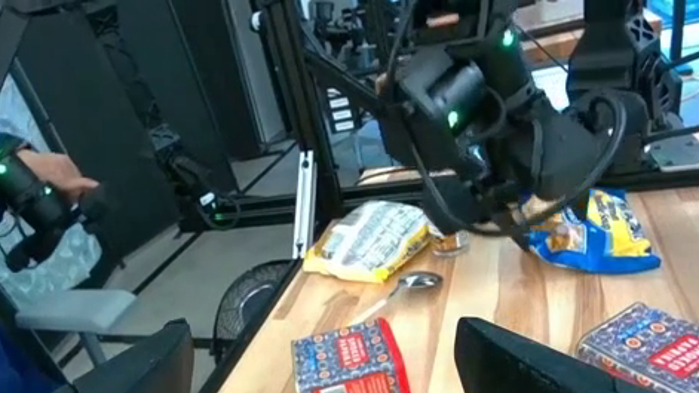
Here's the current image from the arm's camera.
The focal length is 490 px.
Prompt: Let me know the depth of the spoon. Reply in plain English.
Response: It's 49.3 cm away.

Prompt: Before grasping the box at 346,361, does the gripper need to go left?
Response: No.

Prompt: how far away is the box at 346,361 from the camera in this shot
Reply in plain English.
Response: Depth: 36.7 cm.

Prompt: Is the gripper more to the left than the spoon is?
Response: Yes.

